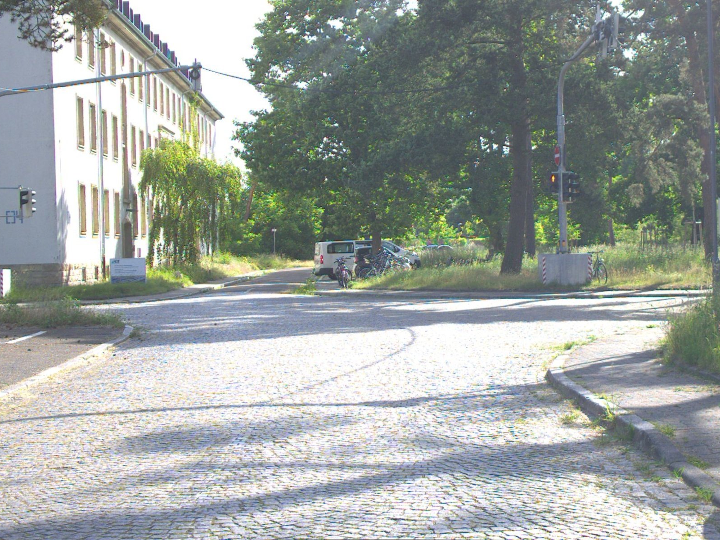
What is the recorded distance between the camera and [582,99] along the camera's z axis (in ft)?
158

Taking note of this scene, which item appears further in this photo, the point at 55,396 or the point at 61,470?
the point at 55,396

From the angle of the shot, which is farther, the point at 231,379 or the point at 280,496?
the point at 231,379

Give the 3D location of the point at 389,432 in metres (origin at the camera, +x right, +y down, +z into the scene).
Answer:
(0.24, 1.32, 12.69)

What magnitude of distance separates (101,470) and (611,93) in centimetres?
3929

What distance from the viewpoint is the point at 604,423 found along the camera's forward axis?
13.3 meters

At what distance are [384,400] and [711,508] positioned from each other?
637 cm

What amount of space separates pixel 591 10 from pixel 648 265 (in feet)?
29.8

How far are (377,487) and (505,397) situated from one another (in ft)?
20.1

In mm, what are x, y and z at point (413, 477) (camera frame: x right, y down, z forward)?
(355, 1364, 10222)

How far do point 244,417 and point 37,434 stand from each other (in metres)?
1.84

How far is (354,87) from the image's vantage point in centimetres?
6419

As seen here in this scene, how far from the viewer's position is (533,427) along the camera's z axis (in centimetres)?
1304

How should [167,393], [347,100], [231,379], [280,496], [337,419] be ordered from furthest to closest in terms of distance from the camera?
1. [347,100]
2. [231,379]
3. [167,393]
4. [337,419]
5. [280,496]

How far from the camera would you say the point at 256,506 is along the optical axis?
9375 mm

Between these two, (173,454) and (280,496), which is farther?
(173,454)

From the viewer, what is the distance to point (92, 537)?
8.31m

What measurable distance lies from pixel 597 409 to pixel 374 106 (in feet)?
161

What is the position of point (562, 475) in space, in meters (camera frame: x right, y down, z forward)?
(1.36, 1.37, 10.34)

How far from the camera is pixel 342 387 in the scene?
54.1 ft

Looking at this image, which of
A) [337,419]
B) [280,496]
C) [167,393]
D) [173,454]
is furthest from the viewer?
[167,393]

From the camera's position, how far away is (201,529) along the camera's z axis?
8.33 meters

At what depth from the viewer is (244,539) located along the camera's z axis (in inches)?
319
